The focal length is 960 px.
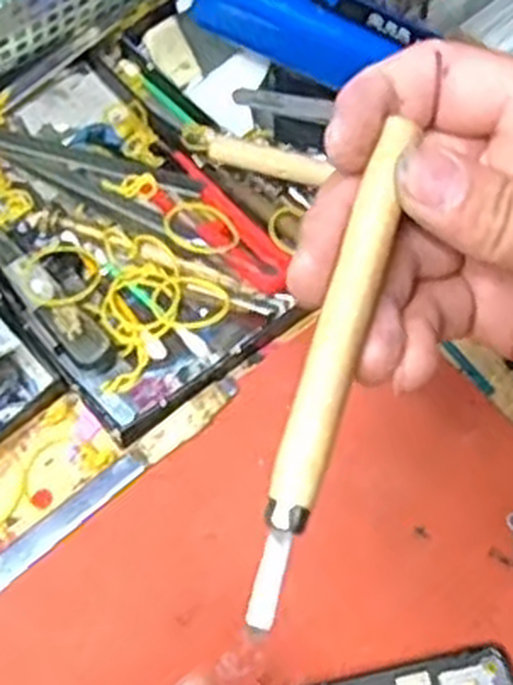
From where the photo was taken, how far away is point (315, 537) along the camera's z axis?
333 millimetres

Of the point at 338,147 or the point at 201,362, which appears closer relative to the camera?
the point at 338,147

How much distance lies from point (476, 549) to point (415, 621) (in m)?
0.033

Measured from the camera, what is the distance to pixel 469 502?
33.6cm

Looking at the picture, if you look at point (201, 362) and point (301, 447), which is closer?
point (301, 447)

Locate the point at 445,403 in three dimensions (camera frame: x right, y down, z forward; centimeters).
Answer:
(7.1, 2.3, 35.3)

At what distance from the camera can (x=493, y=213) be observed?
0.746 ft

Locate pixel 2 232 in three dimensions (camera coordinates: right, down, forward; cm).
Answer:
(-10.0, -4.4, 38.9)

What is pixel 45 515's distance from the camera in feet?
1.133

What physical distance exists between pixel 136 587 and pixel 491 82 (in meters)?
0.201

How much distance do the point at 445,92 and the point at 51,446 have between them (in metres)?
0.198

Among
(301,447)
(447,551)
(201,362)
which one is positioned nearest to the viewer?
(301,447)

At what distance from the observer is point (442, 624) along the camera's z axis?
12.52 inches

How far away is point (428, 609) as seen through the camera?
0.321 m

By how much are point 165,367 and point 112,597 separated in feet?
0.281

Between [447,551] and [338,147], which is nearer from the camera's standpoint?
[338,147]

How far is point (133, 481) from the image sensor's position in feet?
1.135

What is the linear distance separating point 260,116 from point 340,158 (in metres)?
0.185

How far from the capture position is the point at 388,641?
0.317 meters

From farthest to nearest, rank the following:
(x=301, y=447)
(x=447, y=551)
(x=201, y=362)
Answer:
(x=201, y=362) > (x=447, y=551) > (x=301, y=447)

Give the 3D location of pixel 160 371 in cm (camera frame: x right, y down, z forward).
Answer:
(-3.5, 1.1, 36.6)

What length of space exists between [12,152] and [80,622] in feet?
0.625

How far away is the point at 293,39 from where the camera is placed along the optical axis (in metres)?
0.380
